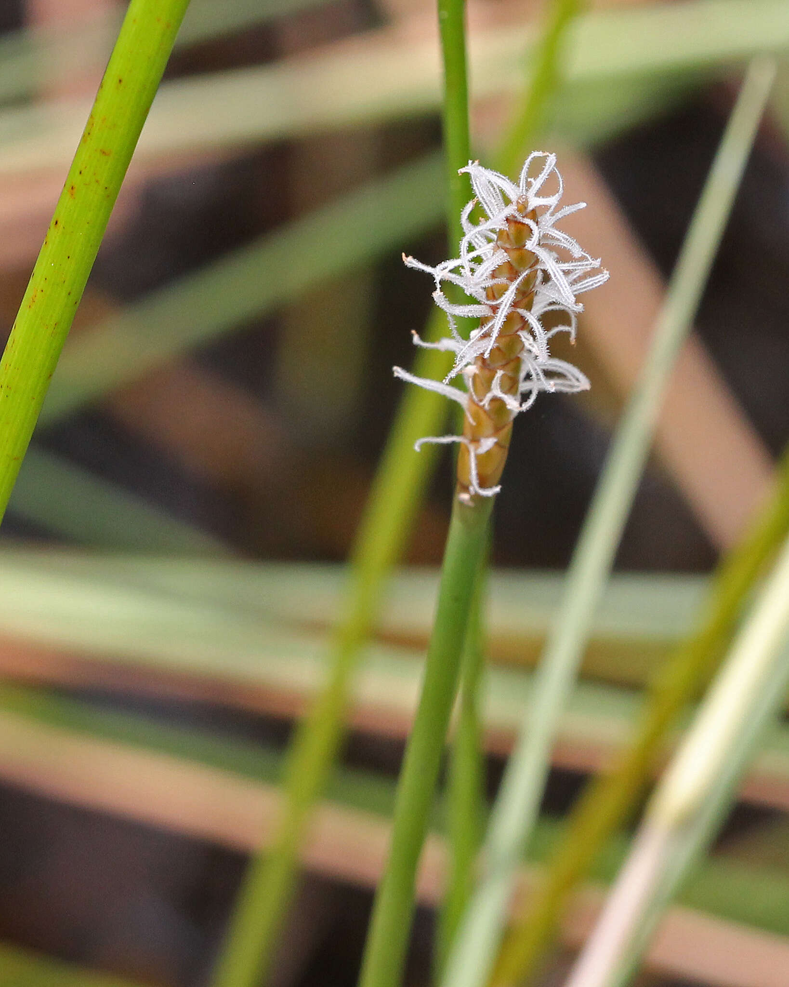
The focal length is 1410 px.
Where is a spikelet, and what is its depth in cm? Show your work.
Position in the image: (507, 311)
Edge pixels: (471, 500), (536, 151)
Apparent size = √((536 - 471)² + (500 - 151)²) = 355 px
Physical size ≈ 2.2 cm
Depth = focal length × physical size / apparent size = 1410 × 2.2 / 355 = 8.7 cm
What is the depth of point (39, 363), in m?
0.082
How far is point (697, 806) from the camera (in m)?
0.119
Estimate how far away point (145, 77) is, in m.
0.077
